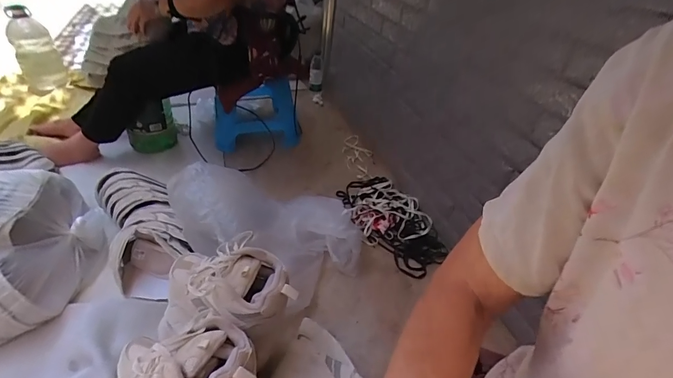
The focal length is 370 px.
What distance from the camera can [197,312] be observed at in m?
0.587

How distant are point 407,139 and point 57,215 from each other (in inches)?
34.96

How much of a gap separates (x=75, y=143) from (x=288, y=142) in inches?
30.92

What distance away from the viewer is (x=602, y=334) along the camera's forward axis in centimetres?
22.6

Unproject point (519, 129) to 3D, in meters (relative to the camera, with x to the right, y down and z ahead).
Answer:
(0.393, -0.128, 0.791)

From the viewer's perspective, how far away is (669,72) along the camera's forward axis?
0.682ft

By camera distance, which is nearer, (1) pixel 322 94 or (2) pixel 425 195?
(2) pixel 425 195

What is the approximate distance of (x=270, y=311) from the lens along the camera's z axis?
1.829 ft

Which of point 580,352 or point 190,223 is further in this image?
point 190,223

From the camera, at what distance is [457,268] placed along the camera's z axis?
321 millimetres

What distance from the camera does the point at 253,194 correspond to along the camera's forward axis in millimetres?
905

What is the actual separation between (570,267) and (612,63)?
0.139m

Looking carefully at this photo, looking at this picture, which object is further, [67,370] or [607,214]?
[67,370]

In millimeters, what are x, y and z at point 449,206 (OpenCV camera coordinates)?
(329, 50, 1067)

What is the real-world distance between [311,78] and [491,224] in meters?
1.705

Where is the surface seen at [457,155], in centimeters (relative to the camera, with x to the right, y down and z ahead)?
(34.0, -9.5, 103.7)

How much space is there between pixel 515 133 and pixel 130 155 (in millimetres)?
1278

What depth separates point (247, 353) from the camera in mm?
485

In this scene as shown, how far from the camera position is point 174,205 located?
91.2 centimetres

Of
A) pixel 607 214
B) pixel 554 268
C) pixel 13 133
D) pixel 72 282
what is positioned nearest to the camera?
pixel 607 214

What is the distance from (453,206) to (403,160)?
0.195 meters

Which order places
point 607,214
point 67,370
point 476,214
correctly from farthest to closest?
1. point 476,214
2. point 67,370
3. point 607,214

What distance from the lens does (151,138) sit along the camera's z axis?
1392 millimetres
